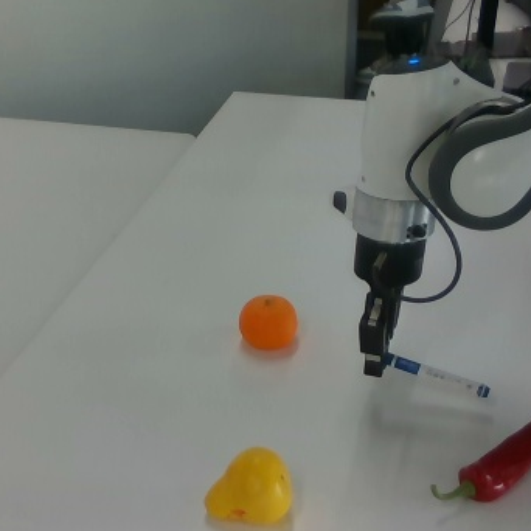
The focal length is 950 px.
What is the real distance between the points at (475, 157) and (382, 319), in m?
0.251
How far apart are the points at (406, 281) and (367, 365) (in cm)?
12.0
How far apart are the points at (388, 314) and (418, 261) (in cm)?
6.9
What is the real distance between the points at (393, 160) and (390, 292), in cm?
15.3
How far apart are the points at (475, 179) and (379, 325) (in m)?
0.220
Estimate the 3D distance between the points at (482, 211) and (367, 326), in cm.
20.5
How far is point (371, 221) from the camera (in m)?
0.985
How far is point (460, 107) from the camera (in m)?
0.925
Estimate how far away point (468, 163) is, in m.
0.840
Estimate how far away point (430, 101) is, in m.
0.914
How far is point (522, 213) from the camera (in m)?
0.860
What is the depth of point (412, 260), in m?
1.006
